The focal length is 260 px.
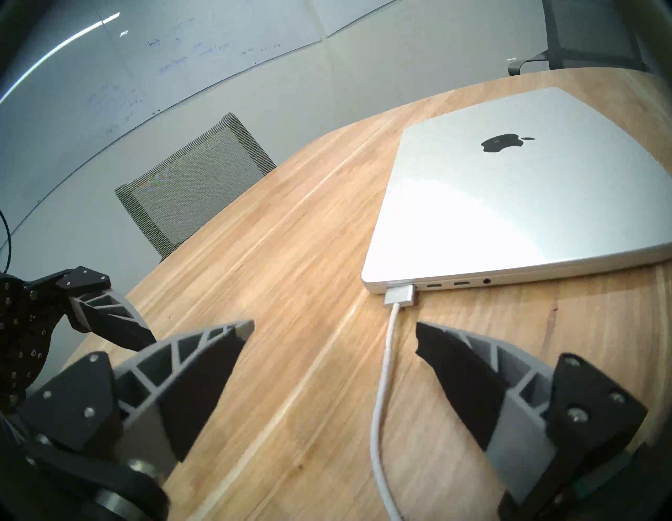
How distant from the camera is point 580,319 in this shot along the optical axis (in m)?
0.097

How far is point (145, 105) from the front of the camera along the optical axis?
130.9 centimetres

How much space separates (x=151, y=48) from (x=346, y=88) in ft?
5.650

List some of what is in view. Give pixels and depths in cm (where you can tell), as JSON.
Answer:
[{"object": "connector", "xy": [400, 296], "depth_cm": 14.2}, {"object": "MacBook", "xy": [508, 203], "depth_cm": 15.3}, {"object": "cable", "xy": [382, 392]}]

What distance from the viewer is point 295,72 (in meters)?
1.993

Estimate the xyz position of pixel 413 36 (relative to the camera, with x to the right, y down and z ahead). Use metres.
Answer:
(0.637, -1.709, 1.743)

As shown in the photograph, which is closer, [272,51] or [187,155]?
[187,155]

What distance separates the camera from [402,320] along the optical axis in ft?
0.480

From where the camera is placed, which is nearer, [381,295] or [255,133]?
[381,295]

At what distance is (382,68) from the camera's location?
6.757ft

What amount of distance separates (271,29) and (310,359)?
252.8 cm

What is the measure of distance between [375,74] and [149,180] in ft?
7.226

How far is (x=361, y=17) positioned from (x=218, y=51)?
1.214m

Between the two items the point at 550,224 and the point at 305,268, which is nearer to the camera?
the point at 550,224

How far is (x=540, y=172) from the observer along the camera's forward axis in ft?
0.521

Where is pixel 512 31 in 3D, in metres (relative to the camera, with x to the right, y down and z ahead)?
(1.235, -1.530, 1.332)

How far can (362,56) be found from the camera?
2074mm

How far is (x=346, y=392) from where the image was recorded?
0.128 meters
